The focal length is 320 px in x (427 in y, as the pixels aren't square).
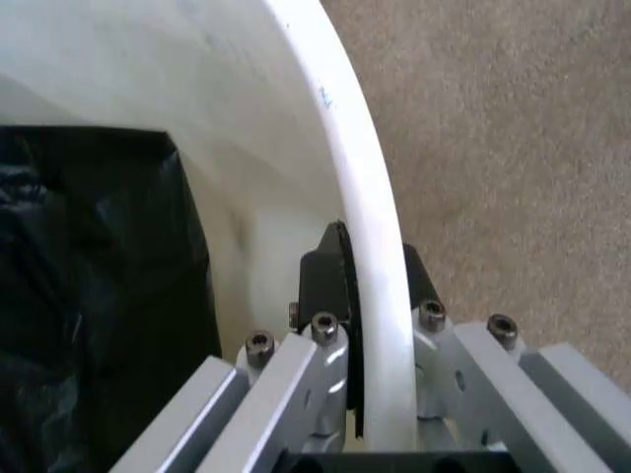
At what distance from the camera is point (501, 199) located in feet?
1.152

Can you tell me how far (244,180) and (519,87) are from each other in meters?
0.327

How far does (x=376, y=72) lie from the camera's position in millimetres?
400

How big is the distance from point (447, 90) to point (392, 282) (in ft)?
1.131

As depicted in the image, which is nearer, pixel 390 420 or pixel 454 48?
pixel 390 420

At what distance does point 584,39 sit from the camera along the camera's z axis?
1.109 feet

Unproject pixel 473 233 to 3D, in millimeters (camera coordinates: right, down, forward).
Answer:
(180, -5, 357)

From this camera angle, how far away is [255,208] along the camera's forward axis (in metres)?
0.211

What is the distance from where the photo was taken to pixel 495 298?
0.346m

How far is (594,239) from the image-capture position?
325 millimetres

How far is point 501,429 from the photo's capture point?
0.064m

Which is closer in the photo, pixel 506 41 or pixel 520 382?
pixel 520 382

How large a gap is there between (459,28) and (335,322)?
15.28 inches

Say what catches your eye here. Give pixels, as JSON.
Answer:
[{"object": "bag", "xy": [90, 296]}]

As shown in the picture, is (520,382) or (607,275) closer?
(520,382)

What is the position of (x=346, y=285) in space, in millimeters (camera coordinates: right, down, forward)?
(11, 11, 105)

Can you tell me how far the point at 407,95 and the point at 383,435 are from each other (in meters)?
0.358

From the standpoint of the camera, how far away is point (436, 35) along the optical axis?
1.250ft
